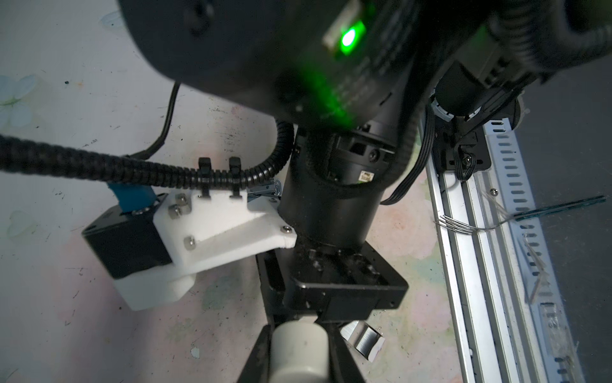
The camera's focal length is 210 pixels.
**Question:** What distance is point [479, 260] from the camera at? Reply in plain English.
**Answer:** About 0.273 m from the camera.

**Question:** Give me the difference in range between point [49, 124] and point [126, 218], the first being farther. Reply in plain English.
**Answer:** It's 0.224 m deeper.

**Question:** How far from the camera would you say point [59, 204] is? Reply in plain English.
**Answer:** Roughly 0.291 m.

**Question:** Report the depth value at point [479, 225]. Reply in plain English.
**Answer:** Looks like 0.281 m.

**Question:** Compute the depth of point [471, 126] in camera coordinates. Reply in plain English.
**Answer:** 0.281 m from the camera.

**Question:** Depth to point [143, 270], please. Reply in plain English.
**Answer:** Roughly 0.106 m from the viewpoint.

